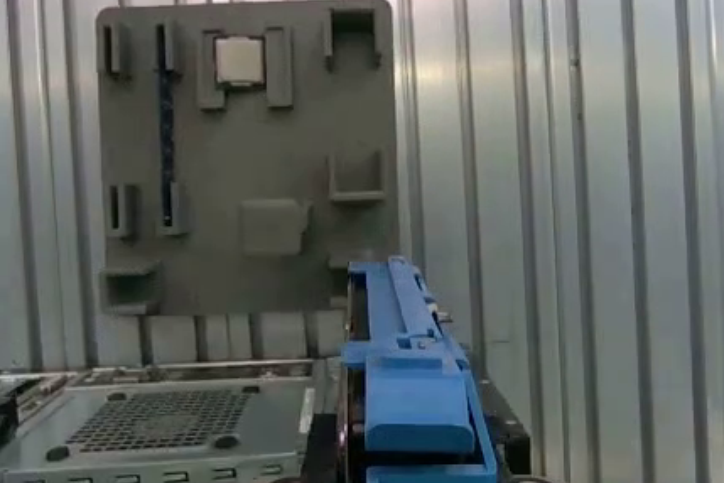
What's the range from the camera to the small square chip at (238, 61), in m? roughly 0.467 m
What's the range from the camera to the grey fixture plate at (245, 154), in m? roughly 0.468 m
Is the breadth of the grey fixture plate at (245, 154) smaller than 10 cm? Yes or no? no
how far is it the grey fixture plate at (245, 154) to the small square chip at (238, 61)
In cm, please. roughly 6.5 cm
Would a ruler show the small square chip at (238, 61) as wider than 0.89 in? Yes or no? yes
